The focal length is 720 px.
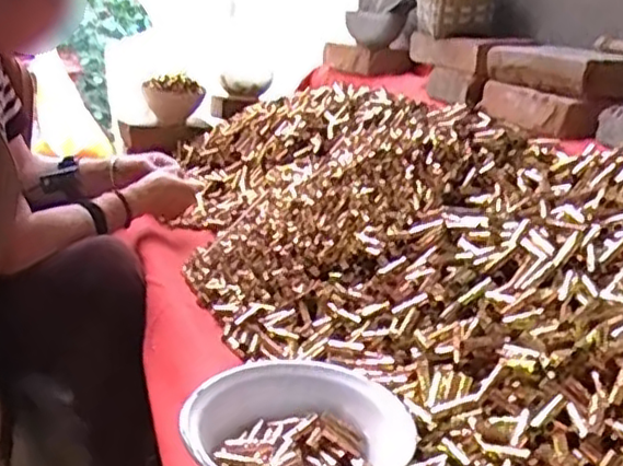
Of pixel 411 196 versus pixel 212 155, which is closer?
pixel 411 196

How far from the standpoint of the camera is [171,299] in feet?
3.112

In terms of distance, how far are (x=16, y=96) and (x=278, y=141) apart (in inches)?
18.63

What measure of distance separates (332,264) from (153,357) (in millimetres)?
238

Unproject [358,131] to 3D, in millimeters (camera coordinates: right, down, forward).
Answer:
(74, -161, 1181)

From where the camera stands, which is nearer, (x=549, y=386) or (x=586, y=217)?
(x=549, y=386)

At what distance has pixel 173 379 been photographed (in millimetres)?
776

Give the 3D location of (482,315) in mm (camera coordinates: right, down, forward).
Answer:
(162, 80, 696)

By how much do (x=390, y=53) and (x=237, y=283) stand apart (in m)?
0.797

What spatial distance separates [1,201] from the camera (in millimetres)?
927

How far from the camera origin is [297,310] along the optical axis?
2.722ft

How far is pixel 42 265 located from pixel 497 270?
601mm

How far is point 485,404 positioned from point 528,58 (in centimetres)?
62.1

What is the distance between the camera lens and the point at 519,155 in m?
0.946

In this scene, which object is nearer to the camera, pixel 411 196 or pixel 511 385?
pixel 511 385

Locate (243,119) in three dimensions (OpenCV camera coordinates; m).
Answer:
(-0.140, -0.231, 1.489)

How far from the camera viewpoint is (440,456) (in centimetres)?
56.5

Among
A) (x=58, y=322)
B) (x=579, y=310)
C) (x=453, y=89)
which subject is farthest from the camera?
(x=453, y=89)

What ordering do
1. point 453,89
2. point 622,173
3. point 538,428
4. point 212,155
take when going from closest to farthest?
point 538,428
point 622,173
point 453,89
point 212,155

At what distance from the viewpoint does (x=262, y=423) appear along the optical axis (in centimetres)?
60.9

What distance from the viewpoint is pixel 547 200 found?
2.718 ft

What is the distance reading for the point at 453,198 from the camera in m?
0.904

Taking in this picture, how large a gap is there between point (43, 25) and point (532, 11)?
2.584ft
